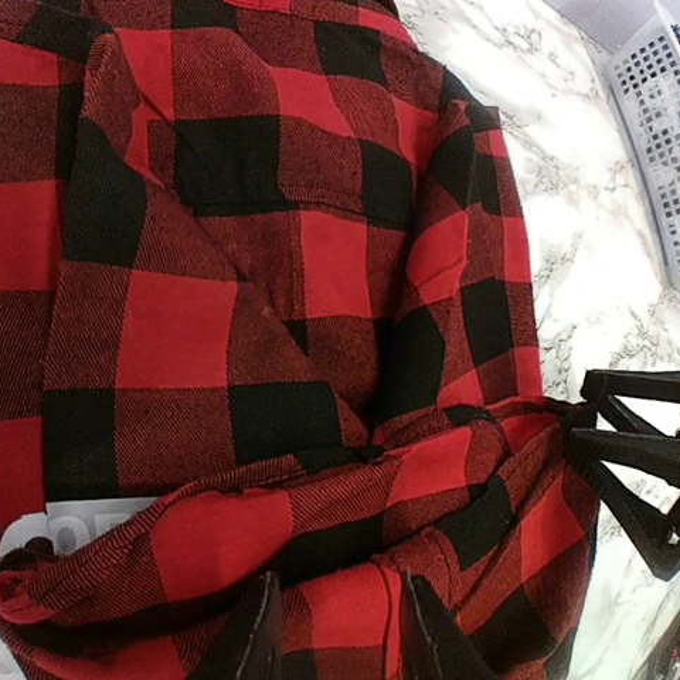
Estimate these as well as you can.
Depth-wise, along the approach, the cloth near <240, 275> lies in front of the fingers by 0.086 metres.
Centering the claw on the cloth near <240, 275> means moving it 0.032 metres to the left and 0.045 metres up.
